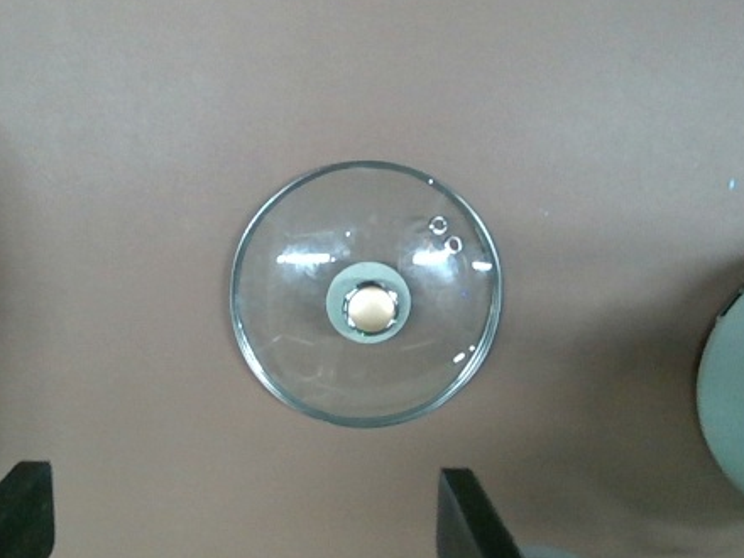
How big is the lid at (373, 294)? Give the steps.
True size ≈ 24.1 cm
Edges: (230, 294), (501, 294)
Size in the image = 501 - 230 = 271 px
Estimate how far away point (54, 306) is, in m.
0.599
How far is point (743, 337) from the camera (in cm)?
52.5
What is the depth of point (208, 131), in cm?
57.5
